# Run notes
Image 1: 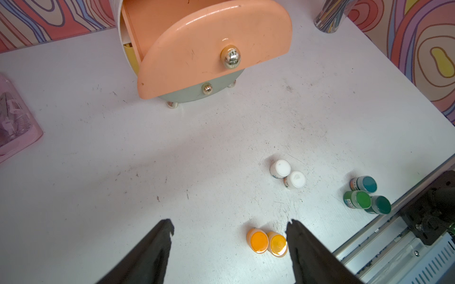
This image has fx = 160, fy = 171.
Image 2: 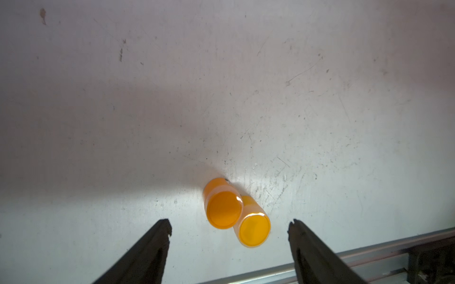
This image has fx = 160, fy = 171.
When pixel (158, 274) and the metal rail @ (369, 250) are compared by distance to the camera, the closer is pixel (158, 274).
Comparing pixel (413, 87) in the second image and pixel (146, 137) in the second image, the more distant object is pixel (413, 87) in the second image.
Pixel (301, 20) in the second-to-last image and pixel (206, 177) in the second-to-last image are 0.584m apart.
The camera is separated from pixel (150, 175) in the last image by 0.149m.
